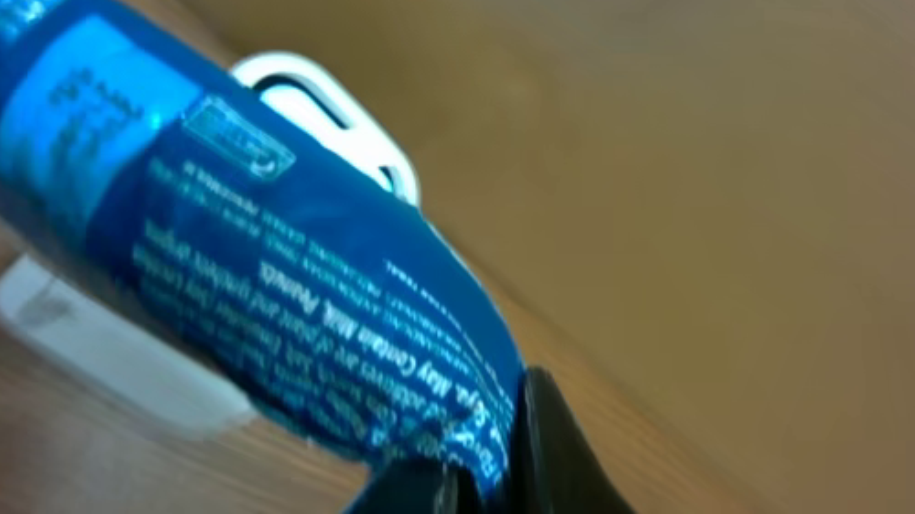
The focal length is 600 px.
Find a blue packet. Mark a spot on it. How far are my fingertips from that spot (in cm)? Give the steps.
Where the fingertips would meet: pixel (489, 400), depth ~ 9.5 cm
Blue packet: pixel (172, 192), depth ~ 7.0 cm
Forward = object depth - fingertip depth = 7.0 - 9.5 = -2.5 cm
Right of the fingertips ~ -3.7 cm
Down from the fingertips ~ -3.4 cm
Total distance = sqrt(forward**2 + right**2 + down**2) = sqrt((-2.5)**2 + (-3.7)**2 + (-3.4)**2) = 5.6 cm
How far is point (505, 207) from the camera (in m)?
0.365
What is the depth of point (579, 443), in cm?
6.8
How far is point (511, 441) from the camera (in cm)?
7.3
